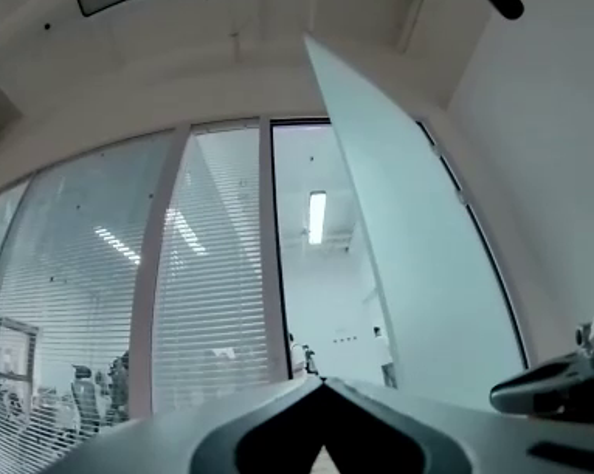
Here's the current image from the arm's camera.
Of the surface at [293, 85] and the surface at [335, 116], the more distant from the viewpoint is the surface at [293, 85].
Between the surface at [447, 130] and the surface at [234, 192], the object deeper in the scene is the surface at [447, 130].
When the surface at [346, 58] and the surface at [310, 95] are compared by camera distance, the farther is the surface at [346, 58].
